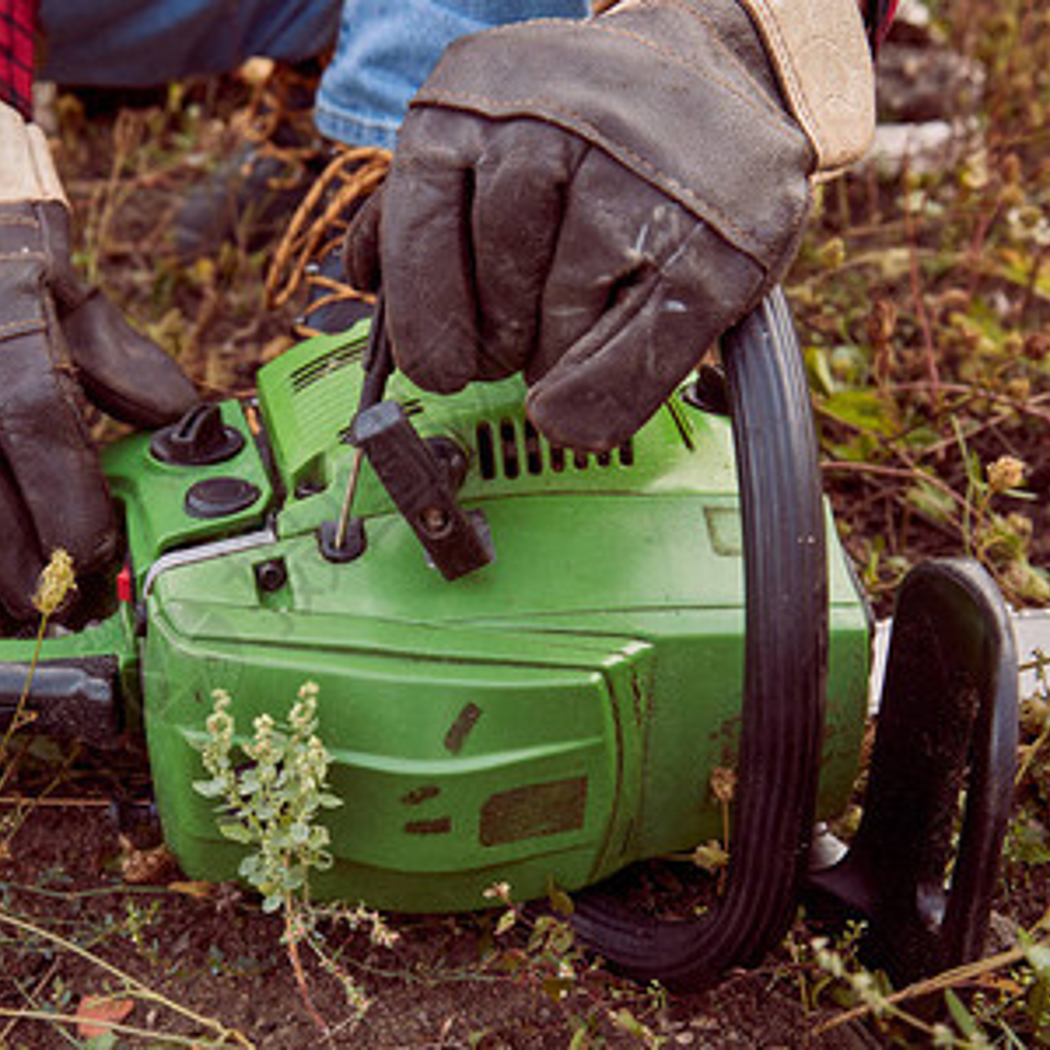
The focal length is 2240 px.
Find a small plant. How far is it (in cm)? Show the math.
Location: (285, 827)
Edges: (222, 691), (355, 1020)
Size in the image = sqrt((355 - 222)^2 + (1020 - 691)^2) = 355 px
Physical size: about 12.0 cm
Distance from the camera = focal length * physical size / size in the image = 2240 * 12.0 / 355 = 75.7 cm
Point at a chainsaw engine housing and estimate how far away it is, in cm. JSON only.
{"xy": [411, 652], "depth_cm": 76.6}
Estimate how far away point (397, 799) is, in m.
0.776
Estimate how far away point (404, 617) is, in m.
0.776
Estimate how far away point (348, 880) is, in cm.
81.4
